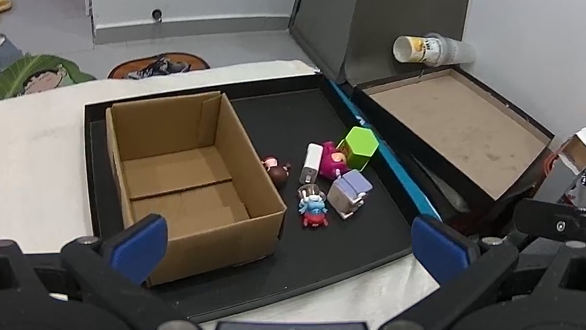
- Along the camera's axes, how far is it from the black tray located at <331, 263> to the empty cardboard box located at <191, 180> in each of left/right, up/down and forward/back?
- 0.185 m to the left, 0.102 m up, 0.035 m forward
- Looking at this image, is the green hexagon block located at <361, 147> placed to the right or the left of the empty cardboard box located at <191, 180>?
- right
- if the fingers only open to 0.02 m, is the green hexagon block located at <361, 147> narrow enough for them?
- no
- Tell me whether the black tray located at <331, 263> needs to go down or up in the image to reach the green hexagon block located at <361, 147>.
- up
